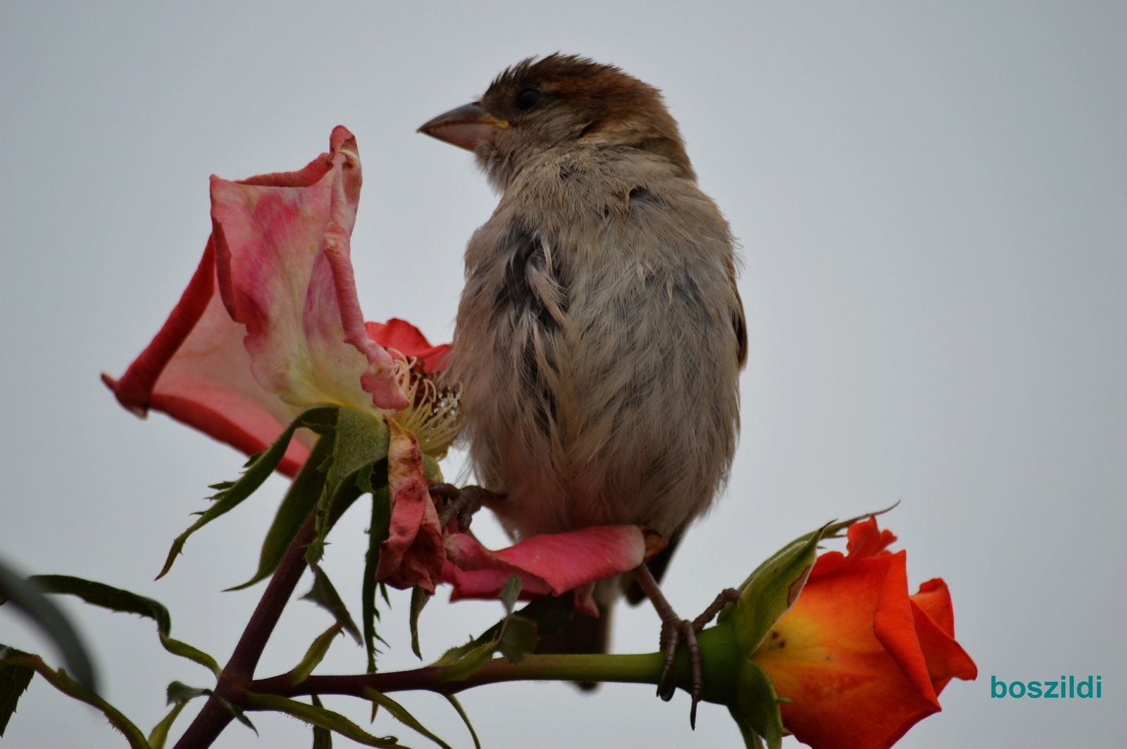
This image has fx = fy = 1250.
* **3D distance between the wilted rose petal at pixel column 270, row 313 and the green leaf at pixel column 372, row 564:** 2 in
